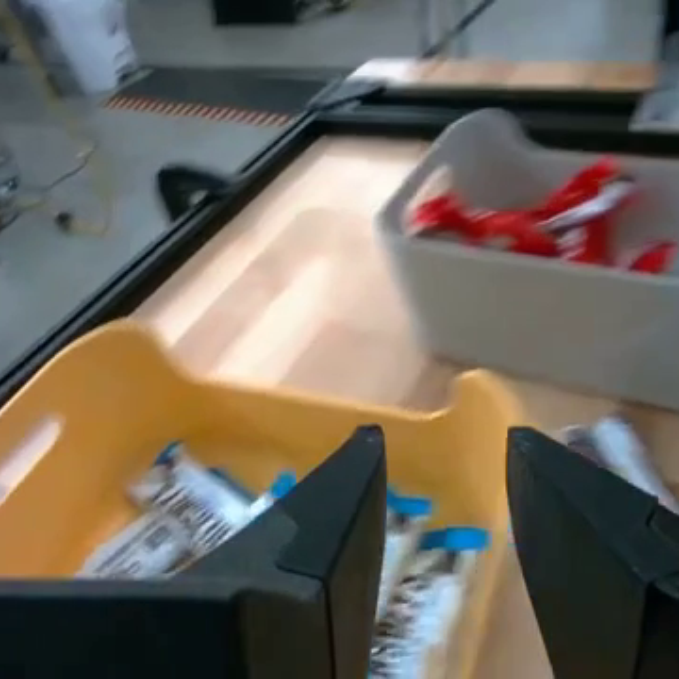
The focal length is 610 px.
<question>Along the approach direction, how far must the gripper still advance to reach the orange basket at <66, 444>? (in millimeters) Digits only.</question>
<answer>137</answer>
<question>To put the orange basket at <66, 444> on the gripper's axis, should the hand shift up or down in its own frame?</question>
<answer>down</answer>
